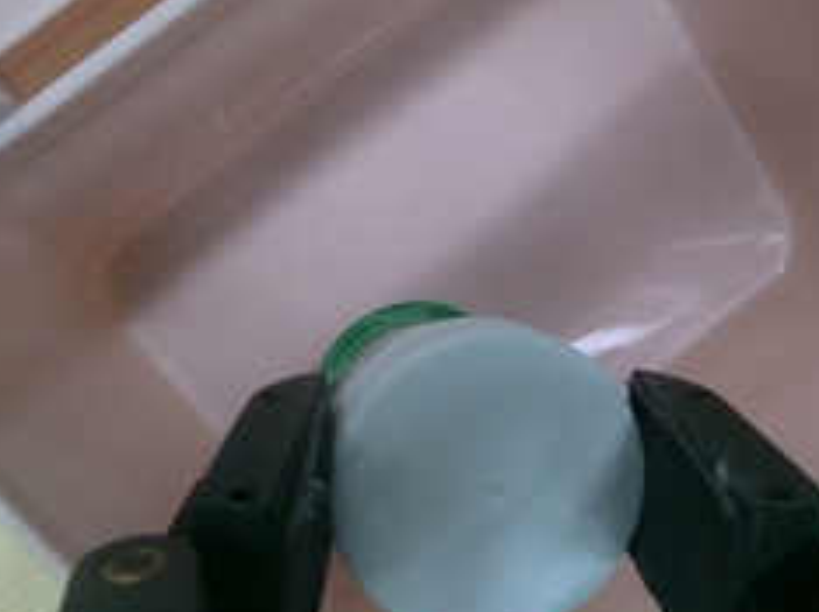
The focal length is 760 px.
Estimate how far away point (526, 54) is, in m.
0.24
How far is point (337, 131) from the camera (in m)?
0.24
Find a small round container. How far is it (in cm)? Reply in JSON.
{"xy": [484, 428], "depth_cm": 9.4}
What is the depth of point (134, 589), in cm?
6.6
